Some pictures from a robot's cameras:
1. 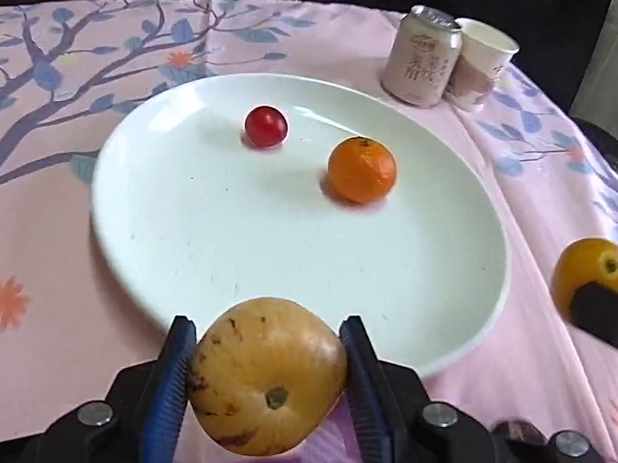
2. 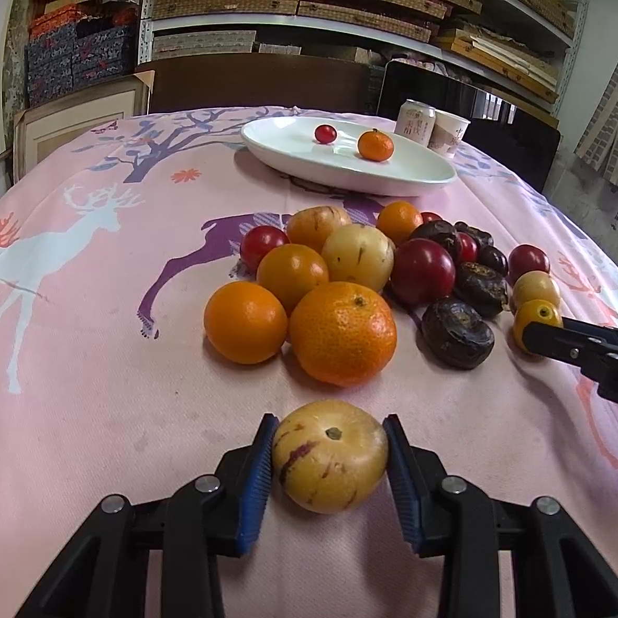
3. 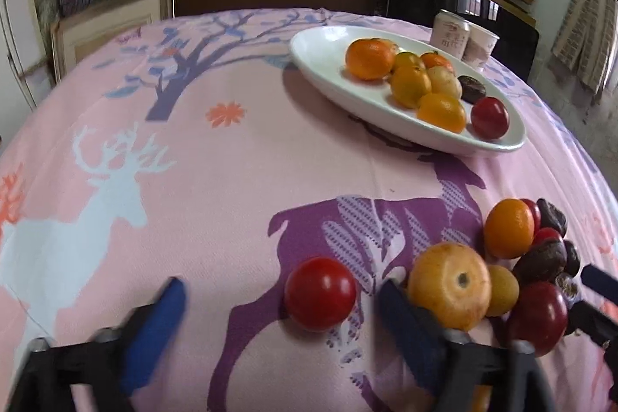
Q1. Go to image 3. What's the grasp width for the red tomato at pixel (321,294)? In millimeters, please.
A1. 30 mm

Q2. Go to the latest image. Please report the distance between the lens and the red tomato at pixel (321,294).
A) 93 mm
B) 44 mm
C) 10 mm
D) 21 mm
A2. A)

